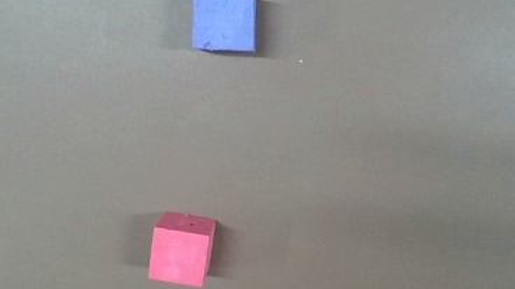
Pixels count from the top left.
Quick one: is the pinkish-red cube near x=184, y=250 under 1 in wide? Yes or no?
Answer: no
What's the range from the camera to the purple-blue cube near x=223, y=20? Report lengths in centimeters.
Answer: approximately 54.0 cm
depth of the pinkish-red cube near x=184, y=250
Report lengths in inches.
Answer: approximately 22.8 in
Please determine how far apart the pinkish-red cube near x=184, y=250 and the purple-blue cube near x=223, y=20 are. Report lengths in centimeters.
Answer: approximately 24.4 cm
